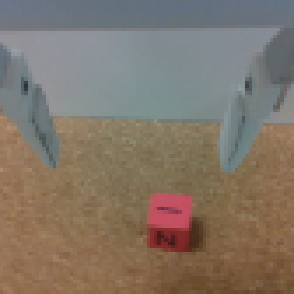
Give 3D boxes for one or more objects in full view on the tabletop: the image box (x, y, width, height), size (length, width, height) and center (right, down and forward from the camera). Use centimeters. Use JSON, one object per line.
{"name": "red cube", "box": [147, 192, 45, 60], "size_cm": [3.6, 3.6, 3.6], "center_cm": [2.1, 6.7, 32.1]}

